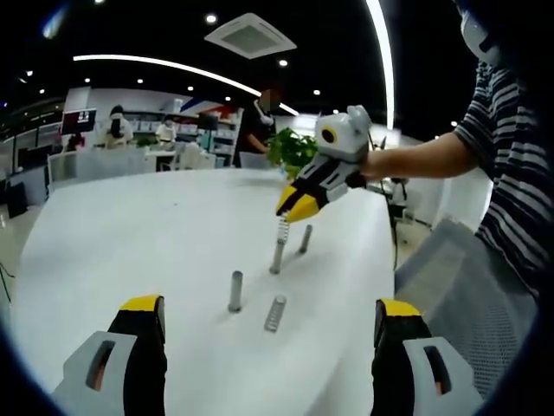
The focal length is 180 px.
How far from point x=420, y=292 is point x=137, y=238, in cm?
About 57 cm, straight-line.

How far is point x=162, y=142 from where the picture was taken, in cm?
Around 277 cm.

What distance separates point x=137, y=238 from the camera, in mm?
It's roughly 287 mm from the lens.

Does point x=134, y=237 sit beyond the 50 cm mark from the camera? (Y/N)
N

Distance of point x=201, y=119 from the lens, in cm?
327 cm or so.

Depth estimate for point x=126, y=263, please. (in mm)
It's 217 mm away.

